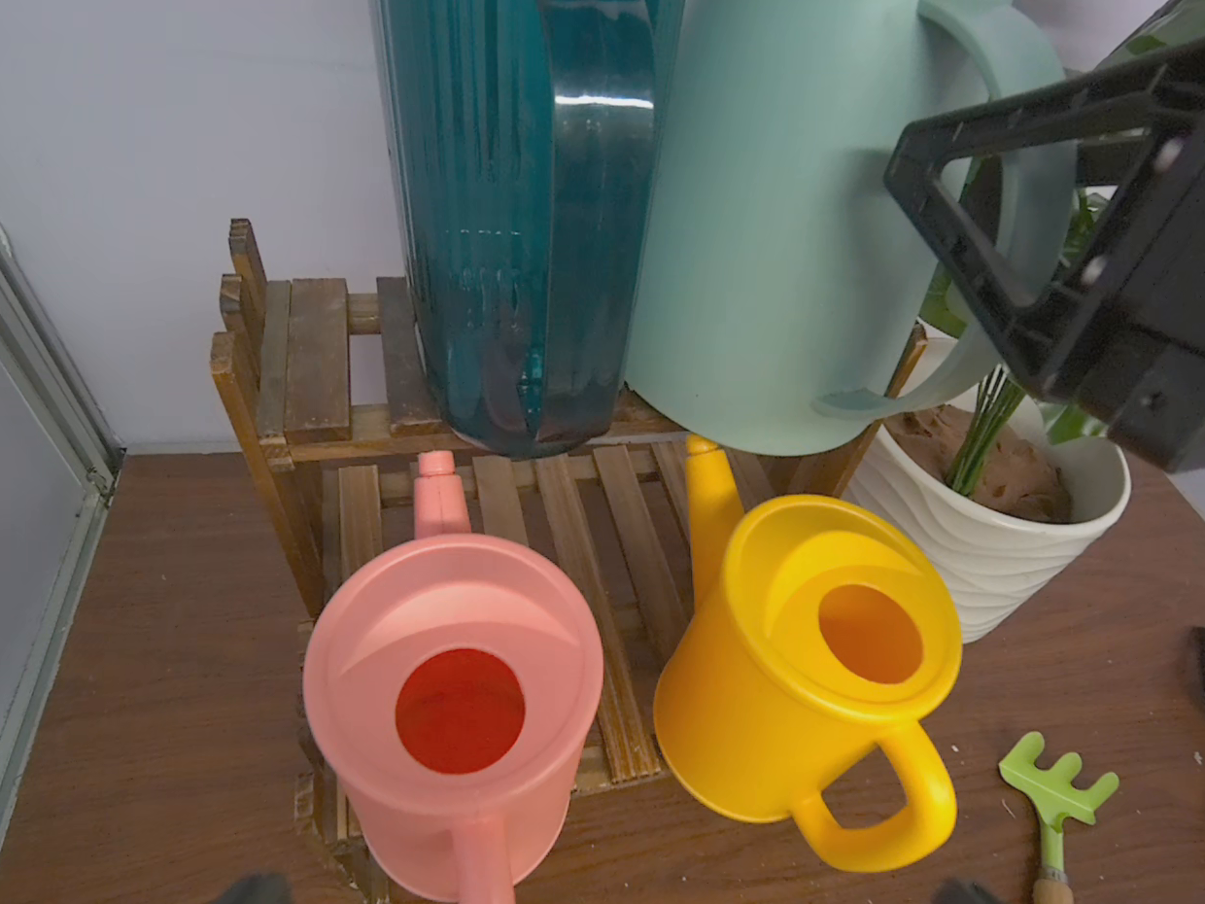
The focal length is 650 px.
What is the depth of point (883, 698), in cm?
23.3
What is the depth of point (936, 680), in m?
0.239
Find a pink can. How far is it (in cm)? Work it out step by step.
Location: (456, 694)
Opposite edges: (303, 666), (578, 758)
Size in the image = √((578 − 303)² + (758 − 666)²) = 290 px
Actual size ≈ 9.3 cm
Depth = focal length × actual size ÷ size in the image = 650 × 9.3 ÷ 290 = 20.8 cm
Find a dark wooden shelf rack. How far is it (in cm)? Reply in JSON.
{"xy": [314, 362], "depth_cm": 28.1}
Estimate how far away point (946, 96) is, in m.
0.210
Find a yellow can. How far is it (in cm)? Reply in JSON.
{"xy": [810, 655], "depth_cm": 23.6}
